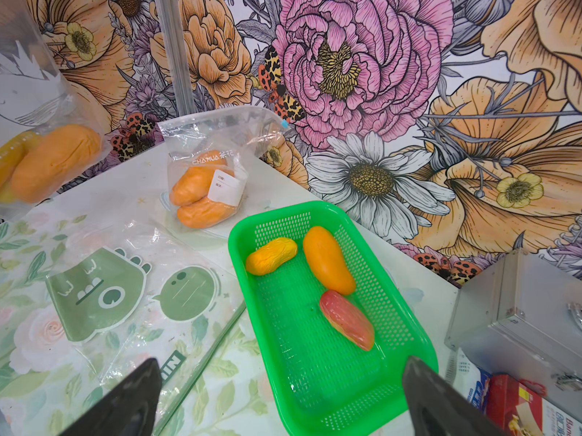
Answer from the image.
greater camera distance (the spot at (369, 16), the spot at (254, 101)) = spot at (254, 101)
distance from the spot at (5, 255) to the spot at (517, 237) (cm) = 99
the spot at (463, 59) distance from viewpoint (cm) = 39
the spot at (273, 203)-the spot at (517, 237) closer to camera = spot at (517, 237)
camera-to-spot at (5, 255) distance (cm) = 46
Euclidean distance the spot at (273, 203) to the spot at (463, 59) (cm) = 45
depth reading for the spot at (363, 332) (cm) = 44
